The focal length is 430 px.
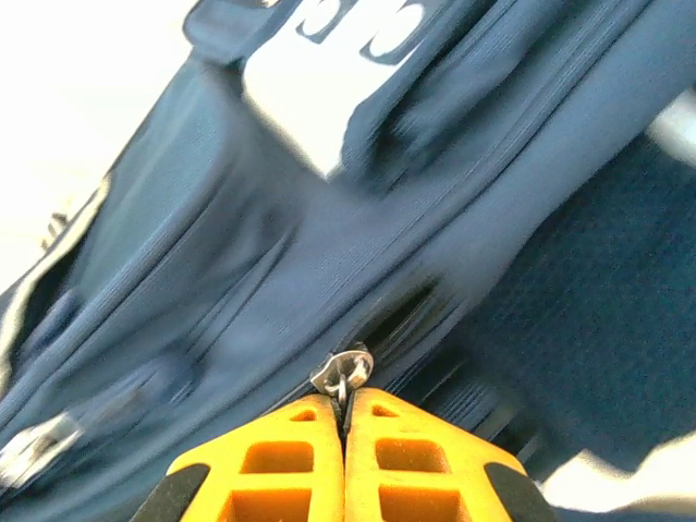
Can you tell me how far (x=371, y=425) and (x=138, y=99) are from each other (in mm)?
529

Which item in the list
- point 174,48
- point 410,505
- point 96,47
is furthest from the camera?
point 96,47

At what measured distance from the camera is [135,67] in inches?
20.15

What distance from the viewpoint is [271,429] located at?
0.073 metres

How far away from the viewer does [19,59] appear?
0.531m

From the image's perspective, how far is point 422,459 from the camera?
7.2 centimetres

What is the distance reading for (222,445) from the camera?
0.069 m

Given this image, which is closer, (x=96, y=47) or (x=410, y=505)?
(x=410, y=505)

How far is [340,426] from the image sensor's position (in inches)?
3.03

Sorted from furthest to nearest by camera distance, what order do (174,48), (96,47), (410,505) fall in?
(96,47), (174,48), (410,505)

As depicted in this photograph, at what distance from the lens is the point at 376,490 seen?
0.057 metres

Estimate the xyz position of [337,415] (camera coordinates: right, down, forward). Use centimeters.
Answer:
(-0.2, 2.9, 8.0)

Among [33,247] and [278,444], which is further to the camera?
[33,247]

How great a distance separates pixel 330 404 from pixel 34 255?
28.67 inches

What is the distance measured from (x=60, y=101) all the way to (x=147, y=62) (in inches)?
7.22

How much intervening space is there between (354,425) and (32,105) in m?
0.683

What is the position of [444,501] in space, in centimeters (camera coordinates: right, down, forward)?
(1.3, 3.3, 5.9)

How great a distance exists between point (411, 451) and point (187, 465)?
0.117ft

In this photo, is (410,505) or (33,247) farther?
(33,247)

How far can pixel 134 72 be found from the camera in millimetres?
509

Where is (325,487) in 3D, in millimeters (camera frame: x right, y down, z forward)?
(-3, 31, 58)

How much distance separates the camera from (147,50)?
0.495 m

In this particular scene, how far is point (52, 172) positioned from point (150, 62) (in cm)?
25.5
